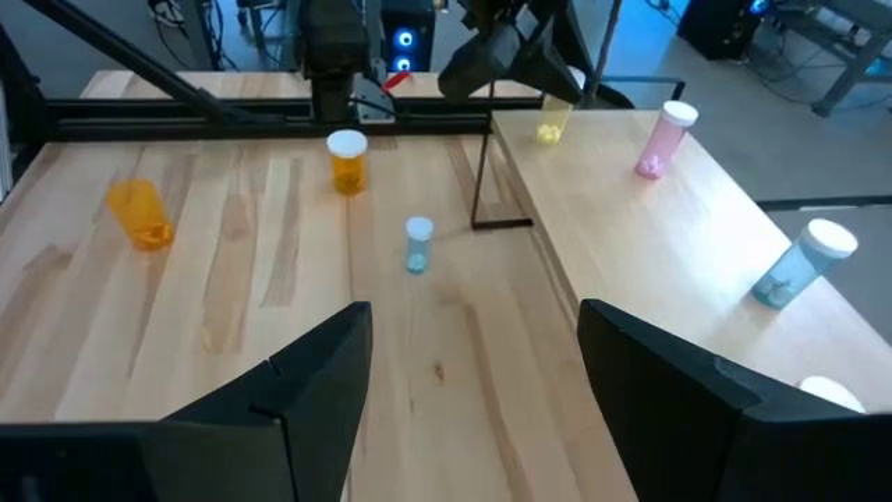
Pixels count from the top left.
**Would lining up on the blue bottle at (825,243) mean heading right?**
yes

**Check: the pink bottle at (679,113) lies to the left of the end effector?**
no

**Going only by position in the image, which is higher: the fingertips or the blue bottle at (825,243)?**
The blue bottle at (825,243) is higher in the image.

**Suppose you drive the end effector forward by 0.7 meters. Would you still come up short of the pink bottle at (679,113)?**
no

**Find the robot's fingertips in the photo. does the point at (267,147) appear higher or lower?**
The point at (267,147) is higher in the photo.

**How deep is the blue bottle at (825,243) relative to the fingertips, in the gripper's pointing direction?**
About 6 inches along the axis.

